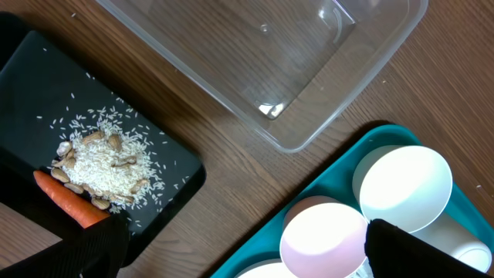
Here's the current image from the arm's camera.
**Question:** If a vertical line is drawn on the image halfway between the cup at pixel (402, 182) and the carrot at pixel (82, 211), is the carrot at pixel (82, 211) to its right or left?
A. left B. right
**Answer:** A

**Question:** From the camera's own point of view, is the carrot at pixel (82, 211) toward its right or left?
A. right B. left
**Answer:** B

